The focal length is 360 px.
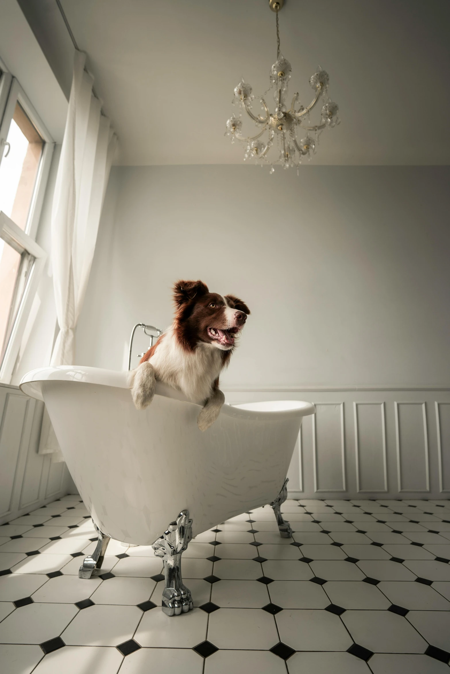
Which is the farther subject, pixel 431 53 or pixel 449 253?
pixel 449 253

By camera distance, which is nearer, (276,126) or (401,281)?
(276,126)

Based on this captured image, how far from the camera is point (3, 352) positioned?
8.75 ft

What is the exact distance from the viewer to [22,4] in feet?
7.26

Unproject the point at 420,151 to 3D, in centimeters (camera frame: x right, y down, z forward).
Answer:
(193, -184, 359)

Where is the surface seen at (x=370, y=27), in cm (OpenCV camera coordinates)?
(99, -210, 245)

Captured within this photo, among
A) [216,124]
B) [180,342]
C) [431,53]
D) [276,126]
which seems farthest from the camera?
[216,124]

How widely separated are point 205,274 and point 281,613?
2757 mm

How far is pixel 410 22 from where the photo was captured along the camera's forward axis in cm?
243

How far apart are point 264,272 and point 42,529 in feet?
8.82

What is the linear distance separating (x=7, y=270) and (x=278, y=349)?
229 centimetres

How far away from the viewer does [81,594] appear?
57.1 inches

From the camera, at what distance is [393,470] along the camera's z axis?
3.17 metres

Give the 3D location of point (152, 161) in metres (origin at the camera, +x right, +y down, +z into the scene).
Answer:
(-0.74, -1.81, 3.74)

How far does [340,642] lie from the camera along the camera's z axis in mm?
1177

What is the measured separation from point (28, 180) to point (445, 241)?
3.84 meters

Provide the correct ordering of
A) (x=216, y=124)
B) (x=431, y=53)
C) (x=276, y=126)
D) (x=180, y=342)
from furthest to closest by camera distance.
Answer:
(x=216, y=124)
(x=431, y=53)
(x=276, y=126)
(x=180, y=342)

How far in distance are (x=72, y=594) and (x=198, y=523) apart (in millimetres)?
554

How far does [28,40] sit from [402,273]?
3.48 meters

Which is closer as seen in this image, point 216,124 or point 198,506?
point 198,506

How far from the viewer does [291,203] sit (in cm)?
368

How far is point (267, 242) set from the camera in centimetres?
359

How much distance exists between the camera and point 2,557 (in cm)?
179
